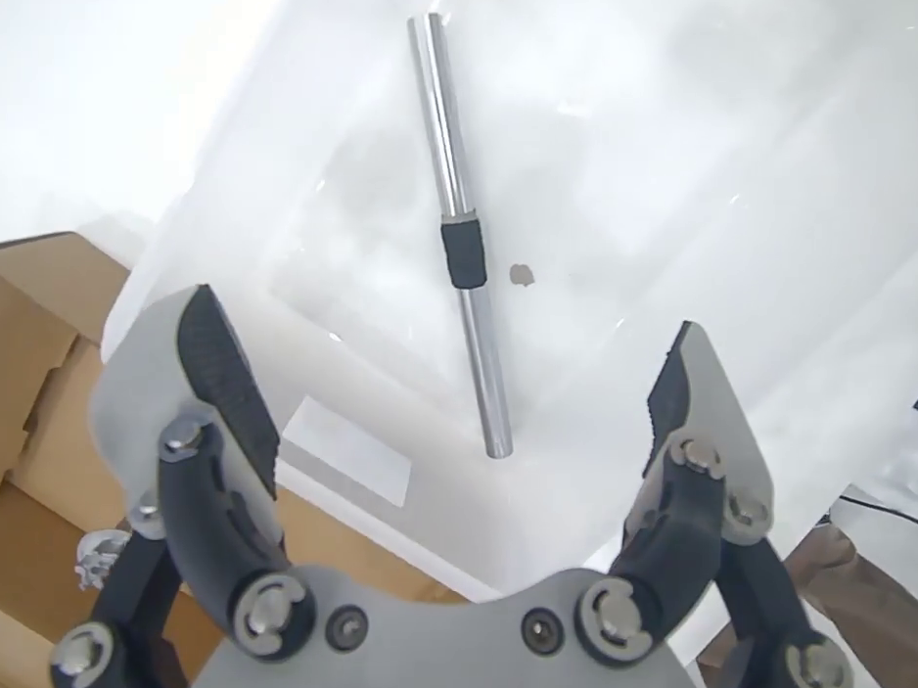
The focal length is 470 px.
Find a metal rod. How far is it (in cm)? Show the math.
Position in the image: (449, 176)
Edge pixels: (422, 18), (502, 458)
Apparent span = sqrt((502 - 422)^2 + (458 - 18)^2) = 447 px
True span ≈ 22.5 cm
Distance = focal length * true span / apparent span = 470 * 22.5 / 447 = 23.7 cm
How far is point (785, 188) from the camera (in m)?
0.22
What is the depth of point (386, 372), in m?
0.27
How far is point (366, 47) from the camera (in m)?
0.21
